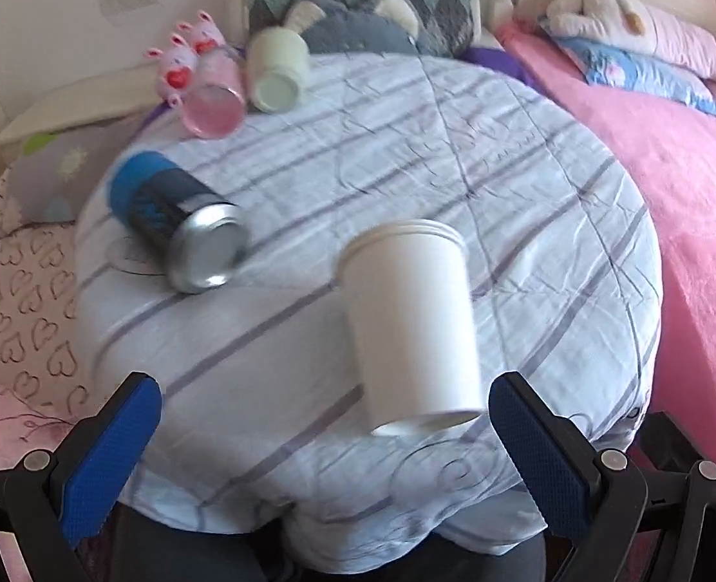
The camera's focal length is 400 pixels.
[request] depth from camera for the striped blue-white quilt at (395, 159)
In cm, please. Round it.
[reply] about 34cm
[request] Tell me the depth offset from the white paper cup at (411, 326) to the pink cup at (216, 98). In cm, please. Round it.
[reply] about 17cm
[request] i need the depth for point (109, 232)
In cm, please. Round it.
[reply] about 29cm
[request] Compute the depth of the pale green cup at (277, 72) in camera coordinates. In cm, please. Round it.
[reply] about 36cm
